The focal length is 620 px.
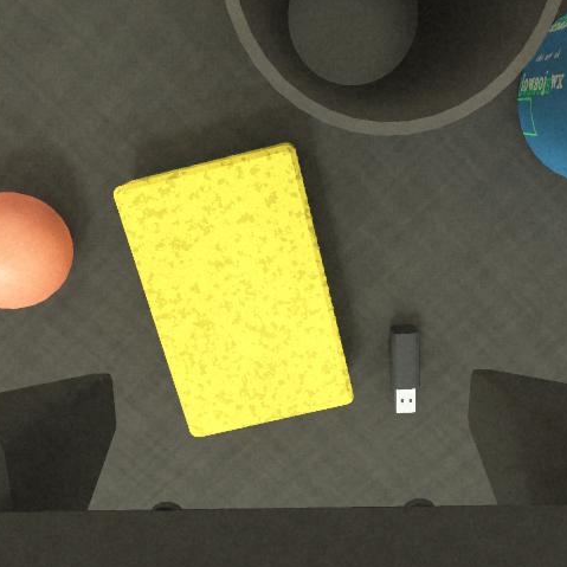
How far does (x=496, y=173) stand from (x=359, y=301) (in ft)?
0.244

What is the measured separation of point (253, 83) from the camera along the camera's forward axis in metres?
0.234

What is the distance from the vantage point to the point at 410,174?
24.2 cm

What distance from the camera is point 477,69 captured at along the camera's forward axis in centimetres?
15.4

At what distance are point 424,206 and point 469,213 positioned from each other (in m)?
0.018

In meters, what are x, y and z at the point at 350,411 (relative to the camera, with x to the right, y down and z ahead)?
(0.030, 0.056, 0.271)

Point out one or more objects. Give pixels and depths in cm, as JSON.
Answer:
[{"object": "ball", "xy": [15, 250], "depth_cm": 21.2}, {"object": "plug", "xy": [404, 366], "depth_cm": 25.1}, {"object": "cup", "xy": [392, 32], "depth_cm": 22.5}, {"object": "sponge", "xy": [237, 289], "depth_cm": 22.8}]

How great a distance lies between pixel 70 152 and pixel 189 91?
0.172 feet

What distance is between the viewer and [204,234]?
223mm

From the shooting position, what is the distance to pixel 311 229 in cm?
22.3

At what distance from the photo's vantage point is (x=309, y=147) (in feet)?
0.788

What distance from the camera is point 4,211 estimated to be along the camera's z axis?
21.4 cm

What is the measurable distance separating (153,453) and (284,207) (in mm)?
132

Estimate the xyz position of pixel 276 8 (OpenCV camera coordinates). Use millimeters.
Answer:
(-2, -87, 196)

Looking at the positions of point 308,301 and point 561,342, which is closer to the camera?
point 308,301

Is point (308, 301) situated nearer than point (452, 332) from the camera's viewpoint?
Yes

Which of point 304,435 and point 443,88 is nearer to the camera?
point 443,88

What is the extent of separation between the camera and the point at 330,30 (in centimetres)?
22.5
